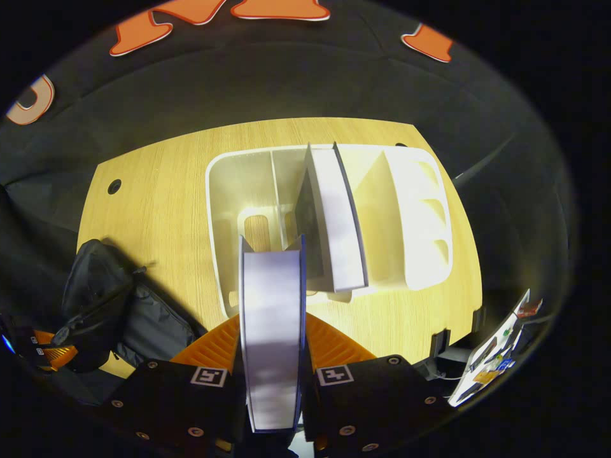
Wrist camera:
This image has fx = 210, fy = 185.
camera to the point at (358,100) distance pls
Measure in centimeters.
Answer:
43.7 cm
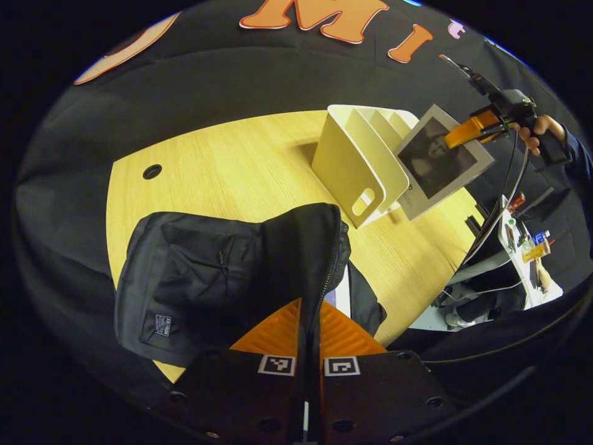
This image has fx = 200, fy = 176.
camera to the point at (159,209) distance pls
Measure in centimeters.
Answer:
36.8 cm
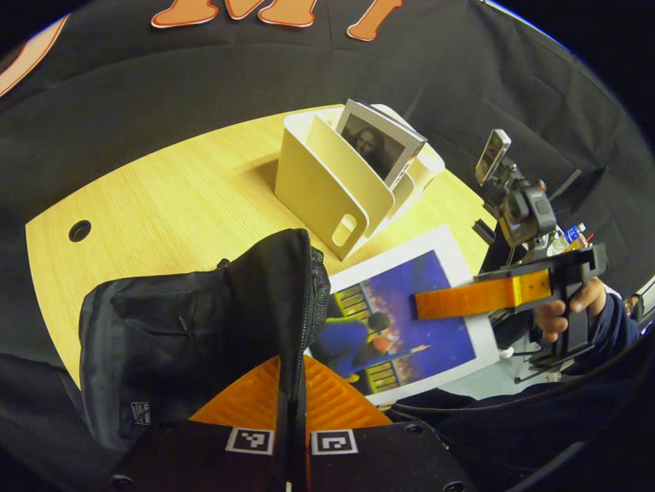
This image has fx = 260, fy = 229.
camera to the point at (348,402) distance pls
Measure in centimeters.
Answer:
8.8 cm
